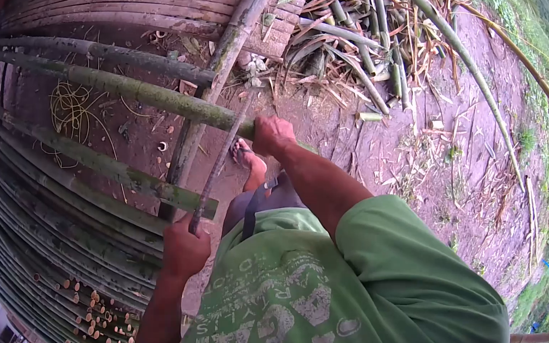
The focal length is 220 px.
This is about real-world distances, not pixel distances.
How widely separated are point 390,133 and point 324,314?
1.352 m

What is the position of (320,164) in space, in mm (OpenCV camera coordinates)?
(70, -11, 335)

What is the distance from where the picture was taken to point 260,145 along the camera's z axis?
48.1cm

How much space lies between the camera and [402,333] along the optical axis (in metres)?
0.101

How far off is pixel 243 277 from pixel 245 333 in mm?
94

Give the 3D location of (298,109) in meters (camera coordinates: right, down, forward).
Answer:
(0.131, -0.331, 1.148)

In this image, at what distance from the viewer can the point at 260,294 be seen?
0.232m

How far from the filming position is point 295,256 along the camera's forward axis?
0.265m

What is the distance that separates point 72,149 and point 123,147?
0.674 metres

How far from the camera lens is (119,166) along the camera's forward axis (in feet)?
1.710

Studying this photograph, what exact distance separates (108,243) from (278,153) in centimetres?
65.3

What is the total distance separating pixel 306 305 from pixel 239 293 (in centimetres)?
10.3

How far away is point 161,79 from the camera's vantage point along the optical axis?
3.359 feet

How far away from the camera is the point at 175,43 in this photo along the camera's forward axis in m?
0.942

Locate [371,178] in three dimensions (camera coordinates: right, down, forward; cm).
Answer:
(62.4, 4.4, 132.7)

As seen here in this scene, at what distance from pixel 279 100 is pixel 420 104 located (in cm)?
98.3

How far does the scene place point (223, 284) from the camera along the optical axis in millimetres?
281

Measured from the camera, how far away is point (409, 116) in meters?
1.248
